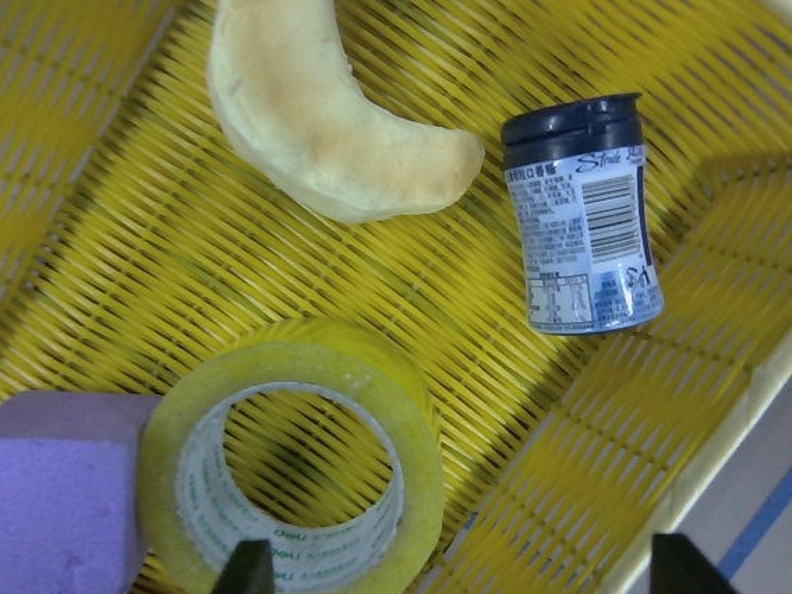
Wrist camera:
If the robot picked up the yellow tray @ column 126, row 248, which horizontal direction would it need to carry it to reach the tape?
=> right
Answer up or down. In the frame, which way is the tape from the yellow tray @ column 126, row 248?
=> down
